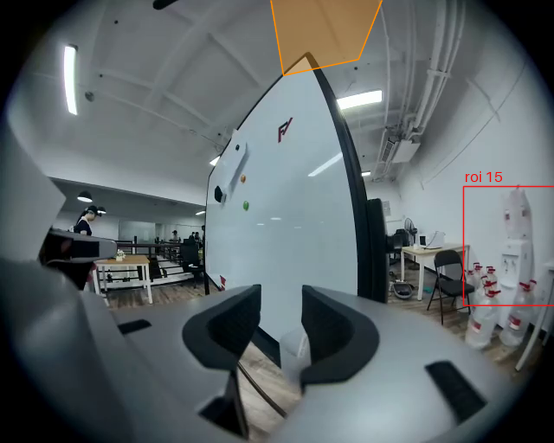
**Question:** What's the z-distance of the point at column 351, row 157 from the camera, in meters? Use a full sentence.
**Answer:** The scene depth at the point at column 351, row 157 is 0.18 m.

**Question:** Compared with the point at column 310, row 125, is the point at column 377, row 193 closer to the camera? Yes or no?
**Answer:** No.

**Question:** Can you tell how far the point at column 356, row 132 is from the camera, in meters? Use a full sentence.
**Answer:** The point at column 356, row 132 has a depth from the camera of 2.57 m.

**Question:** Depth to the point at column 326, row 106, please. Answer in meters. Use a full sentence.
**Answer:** The z-distance from the camera to the point at column 326, row 106 is 0.21 m.

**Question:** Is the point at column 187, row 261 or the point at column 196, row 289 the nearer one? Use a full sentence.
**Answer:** In the depth comparison of the point at column 187, row 261 and the point at column 196, row 289, the closer one is the point at column 196, row 289.

